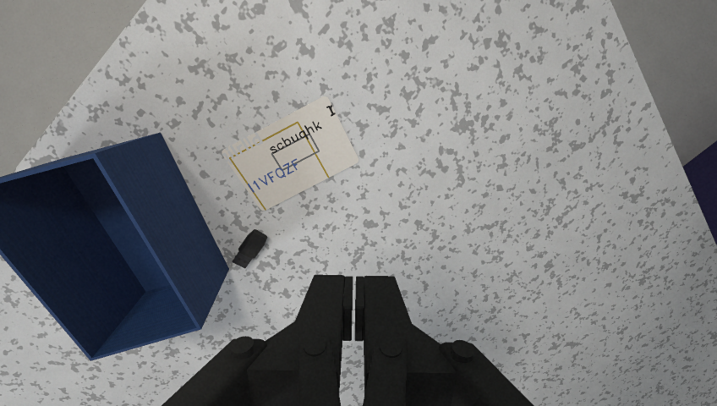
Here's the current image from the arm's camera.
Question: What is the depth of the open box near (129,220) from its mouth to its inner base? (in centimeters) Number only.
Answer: 6.5

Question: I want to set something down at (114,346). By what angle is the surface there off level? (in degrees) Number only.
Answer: 90

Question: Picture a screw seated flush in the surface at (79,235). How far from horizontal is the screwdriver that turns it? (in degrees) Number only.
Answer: 0

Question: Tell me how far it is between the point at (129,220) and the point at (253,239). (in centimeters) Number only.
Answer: 8.9

